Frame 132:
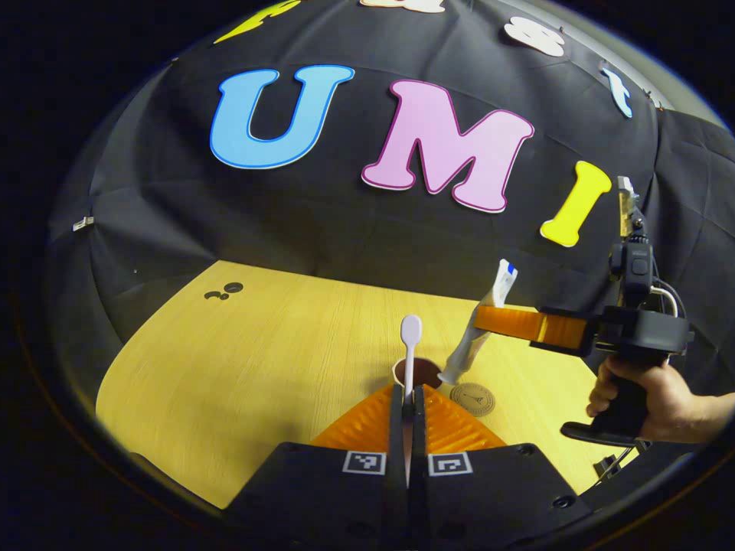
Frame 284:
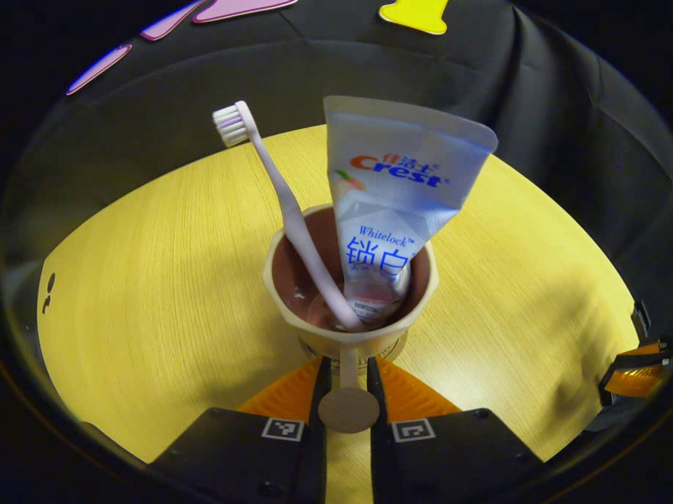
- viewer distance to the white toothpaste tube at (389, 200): 7.7cm
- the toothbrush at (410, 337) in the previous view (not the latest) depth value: 15.3cm
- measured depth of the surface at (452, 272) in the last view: 20.5cm
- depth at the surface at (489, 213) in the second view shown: 25.1cm
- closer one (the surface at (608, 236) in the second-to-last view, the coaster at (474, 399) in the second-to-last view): the coaster at (474, 399) in the second-to-last view
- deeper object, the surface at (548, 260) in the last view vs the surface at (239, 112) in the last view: the surface at (548, 260) in the last view
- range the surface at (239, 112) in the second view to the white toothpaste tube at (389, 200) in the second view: 8.0cm
